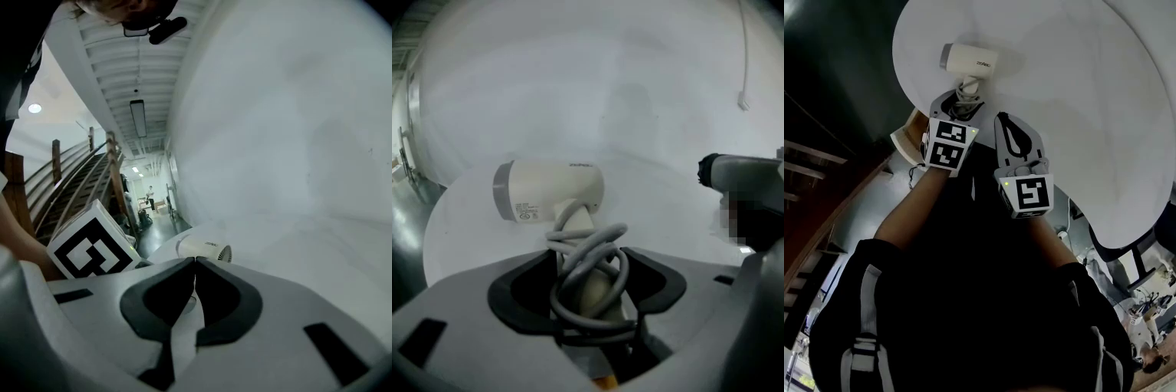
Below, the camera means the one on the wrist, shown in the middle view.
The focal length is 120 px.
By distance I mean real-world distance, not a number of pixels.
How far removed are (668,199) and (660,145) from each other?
0.908 ft

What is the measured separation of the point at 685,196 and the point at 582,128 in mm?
613

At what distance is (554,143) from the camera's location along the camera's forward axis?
587 millimetres

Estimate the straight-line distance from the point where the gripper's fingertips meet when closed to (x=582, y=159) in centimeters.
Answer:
55.5

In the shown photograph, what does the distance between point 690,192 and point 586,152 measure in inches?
22.86

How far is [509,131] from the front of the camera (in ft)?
1.876

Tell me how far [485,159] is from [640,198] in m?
1.084

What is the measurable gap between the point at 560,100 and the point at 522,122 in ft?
0.834

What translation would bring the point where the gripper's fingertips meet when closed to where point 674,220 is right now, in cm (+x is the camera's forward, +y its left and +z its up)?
(33.0, -37.7, -5.8)

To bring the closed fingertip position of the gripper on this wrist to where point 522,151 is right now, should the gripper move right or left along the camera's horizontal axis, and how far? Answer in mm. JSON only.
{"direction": "left", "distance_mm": 417}

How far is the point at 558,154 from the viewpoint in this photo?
616mm

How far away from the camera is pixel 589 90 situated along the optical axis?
0.417 m

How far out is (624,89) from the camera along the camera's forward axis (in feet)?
1.283

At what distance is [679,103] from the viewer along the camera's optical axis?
1.212ft

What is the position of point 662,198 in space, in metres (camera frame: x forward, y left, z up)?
(0.469, -0.338, -0.013)

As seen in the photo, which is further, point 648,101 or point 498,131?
point 498,131

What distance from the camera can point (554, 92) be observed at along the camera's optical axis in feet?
1.425

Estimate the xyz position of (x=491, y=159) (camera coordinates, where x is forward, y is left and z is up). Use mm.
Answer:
(689, 725, 276)

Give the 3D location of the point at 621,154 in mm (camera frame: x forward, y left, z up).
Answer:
(558, -171, 215)

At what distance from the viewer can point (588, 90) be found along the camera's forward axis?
16.46 inches

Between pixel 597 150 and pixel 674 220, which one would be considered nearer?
pixel 674 220

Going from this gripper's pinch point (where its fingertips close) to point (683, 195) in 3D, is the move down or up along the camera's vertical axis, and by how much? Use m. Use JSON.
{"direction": "up", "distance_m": 0.052}

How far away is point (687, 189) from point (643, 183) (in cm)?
24.9

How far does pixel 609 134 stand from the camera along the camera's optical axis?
52.0 cm

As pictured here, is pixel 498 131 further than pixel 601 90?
Yes
